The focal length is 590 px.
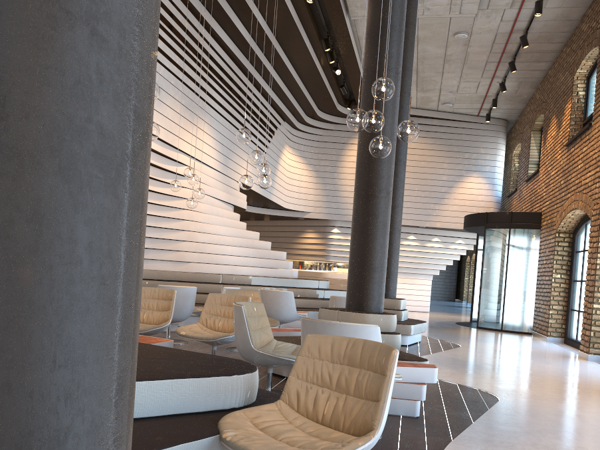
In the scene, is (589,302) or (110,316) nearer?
(110,316)

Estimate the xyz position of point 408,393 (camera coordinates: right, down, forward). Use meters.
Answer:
(0.84, 1.30, 4.45)

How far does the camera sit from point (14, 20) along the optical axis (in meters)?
0.45

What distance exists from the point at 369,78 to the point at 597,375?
4804 mm

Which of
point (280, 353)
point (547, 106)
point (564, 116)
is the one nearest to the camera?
point (280, 353)

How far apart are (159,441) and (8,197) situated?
6.31ft

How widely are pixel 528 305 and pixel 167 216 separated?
841 centimetres

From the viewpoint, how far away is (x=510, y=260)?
44.5 feet

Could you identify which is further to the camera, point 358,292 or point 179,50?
point 179,50

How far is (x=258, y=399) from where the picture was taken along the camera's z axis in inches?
116

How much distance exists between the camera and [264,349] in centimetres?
492

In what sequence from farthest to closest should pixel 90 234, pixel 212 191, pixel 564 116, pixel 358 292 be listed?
pixel 564 116, pixel 212 191, pixel 358 292, pixel 90 234

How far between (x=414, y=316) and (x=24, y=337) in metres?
17.2

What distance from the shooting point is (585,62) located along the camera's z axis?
11.3m

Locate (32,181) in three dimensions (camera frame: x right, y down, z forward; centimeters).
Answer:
(-21, -3, 45)

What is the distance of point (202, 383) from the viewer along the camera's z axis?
102 inches

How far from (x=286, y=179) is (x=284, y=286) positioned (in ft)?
21.3

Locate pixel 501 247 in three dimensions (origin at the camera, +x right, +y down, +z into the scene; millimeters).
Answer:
(4682, 537, 13730)

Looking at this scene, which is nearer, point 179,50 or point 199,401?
point 199,401

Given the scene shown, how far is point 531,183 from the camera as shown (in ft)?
49.2

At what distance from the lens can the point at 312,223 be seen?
734 inches

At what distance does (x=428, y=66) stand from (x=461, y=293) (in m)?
21.0

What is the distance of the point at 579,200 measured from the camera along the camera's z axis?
34.4 feet
